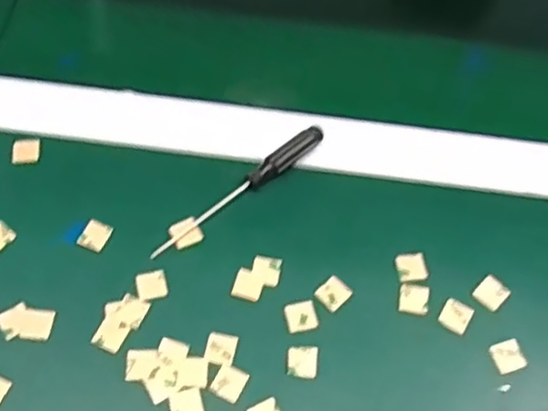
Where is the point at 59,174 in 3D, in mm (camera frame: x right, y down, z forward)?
(-133, -19, 405)

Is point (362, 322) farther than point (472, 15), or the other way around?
point (472, 15)

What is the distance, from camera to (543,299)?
38.5cm

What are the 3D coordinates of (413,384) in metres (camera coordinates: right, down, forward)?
(0.074, 0.095, 0.349)

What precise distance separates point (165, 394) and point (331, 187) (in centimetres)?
15.9

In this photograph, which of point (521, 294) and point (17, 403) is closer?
point (17, 403)

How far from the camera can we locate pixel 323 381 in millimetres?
345

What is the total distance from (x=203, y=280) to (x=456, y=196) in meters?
0.168

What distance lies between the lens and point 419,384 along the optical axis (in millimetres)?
349

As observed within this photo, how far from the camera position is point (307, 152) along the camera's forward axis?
41.4cm

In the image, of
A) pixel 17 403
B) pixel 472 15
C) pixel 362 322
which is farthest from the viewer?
pixel 472 15

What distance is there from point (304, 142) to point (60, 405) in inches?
8.14

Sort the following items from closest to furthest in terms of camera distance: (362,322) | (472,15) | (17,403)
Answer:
1. (17,403)
2. (362,322)
3. (472,15)

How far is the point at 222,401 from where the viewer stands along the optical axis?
1.104 feet

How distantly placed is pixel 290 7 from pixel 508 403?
92.4 centimetres

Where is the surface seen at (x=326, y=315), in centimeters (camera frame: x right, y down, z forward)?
(2.9, 6.1, 36.5)

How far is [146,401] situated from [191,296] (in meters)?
0.062

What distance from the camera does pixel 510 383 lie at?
35.1 centimetres

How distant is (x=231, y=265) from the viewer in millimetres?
376

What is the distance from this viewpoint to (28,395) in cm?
33.3

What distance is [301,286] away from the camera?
0.373 metres

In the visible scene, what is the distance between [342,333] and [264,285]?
0.051 meters
